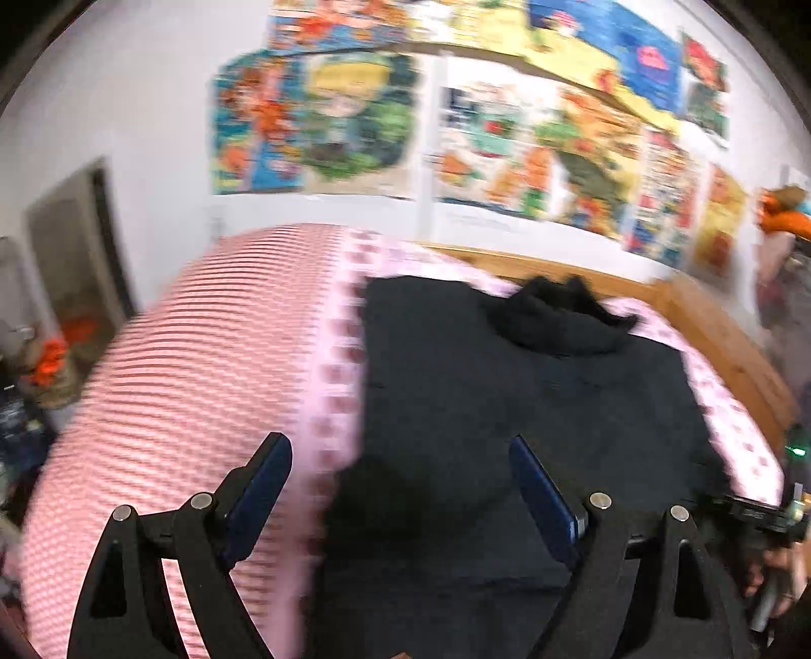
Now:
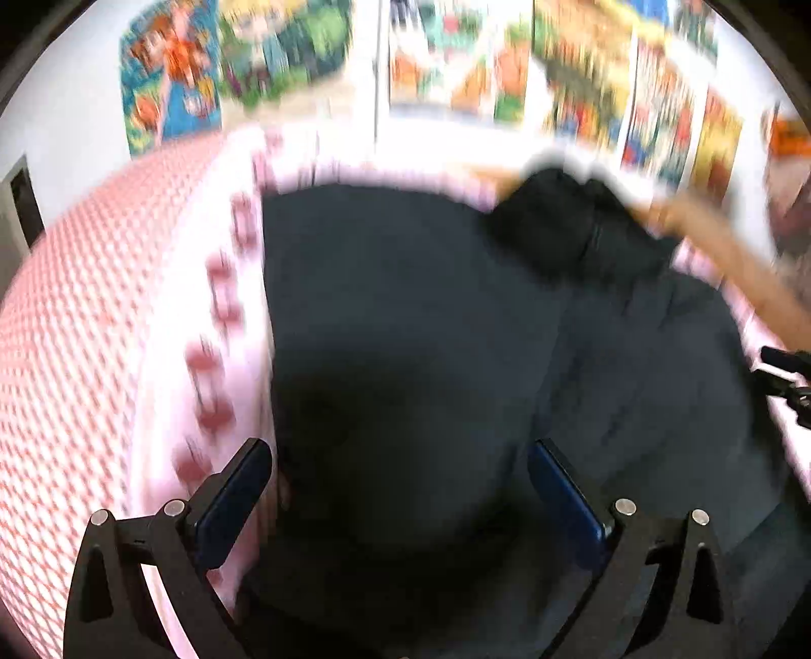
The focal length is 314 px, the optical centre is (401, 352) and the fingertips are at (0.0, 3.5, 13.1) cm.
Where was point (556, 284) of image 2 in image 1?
[534, 357]
